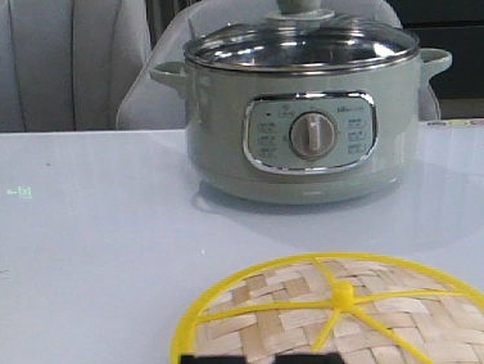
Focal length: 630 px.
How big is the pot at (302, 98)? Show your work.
Real span: about 25.8 cm
Edge pixels: (186, 45), (411, 160)
Apparent span = sqrt((411 - 186)^2 + (160 - 45)^2) = 253 px
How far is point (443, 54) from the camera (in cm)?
66.6
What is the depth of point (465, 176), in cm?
68.5
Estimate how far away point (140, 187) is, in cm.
69.3
